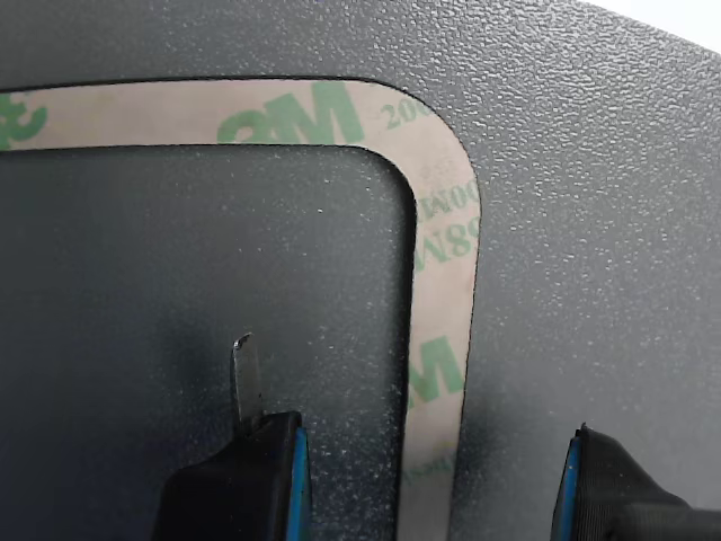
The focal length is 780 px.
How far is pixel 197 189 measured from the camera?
0.13m

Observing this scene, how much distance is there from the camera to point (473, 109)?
0.13 m

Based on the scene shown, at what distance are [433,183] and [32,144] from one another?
7.1 centimetres

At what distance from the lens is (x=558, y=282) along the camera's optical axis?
0.14 m

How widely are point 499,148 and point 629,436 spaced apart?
6.8cm

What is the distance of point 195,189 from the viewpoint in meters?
0.13

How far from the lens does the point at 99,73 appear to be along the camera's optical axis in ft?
0.40

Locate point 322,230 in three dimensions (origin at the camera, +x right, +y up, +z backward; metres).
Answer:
(-0.009, 0.010, -0.133)

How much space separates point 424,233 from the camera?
13.0cm

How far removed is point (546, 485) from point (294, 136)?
3.46 inches

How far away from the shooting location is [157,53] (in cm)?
12.1

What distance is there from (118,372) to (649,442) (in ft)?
0.36

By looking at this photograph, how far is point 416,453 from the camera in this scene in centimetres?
14.8

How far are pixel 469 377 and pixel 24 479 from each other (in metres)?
0.10

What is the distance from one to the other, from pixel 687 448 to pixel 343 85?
10.6 cm

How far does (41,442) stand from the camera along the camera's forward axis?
14.8 cm

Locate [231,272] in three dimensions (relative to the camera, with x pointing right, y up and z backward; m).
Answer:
(-0.025, 0.003, -0.136)

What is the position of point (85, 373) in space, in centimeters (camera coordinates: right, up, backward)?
(-5.6, -1.7, -14.2)
